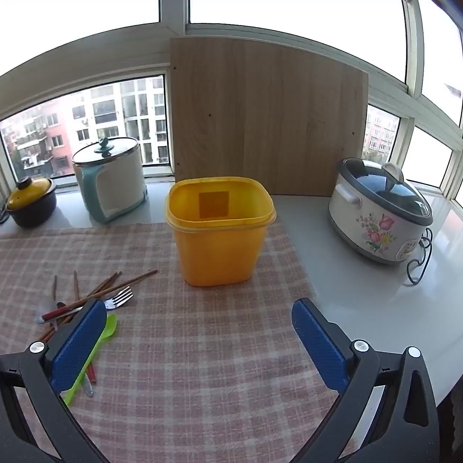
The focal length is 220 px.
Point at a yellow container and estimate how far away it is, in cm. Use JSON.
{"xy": [238, 205], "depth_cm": 36.4}
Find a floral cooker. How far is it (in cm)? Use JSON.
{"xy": [378, 211], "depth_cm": 31.0}
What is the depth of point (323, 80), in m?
0.39
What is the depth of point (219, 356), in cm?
26.7
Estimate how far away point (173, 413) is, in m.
0.21
